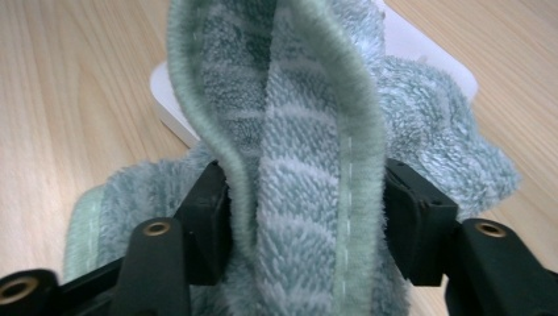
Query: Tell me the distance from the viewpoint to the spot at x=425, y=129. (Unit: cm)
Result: Roughly 9.8 centimetres
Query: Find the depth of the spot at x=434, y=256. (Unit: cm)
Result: Roughly 6.7 centimetres
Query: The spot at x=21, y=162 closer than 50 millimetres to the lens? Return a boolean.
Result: False
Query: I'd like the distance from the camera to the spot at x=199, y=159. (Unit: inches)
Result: Roughly 3.8 inches
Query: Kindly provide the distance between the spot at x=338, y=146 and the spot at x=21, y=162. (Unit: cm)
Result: Roughly 11.7 centimetres
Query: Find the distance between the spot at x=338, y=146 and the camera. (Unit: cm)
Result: Roughly 7.1 centimetres
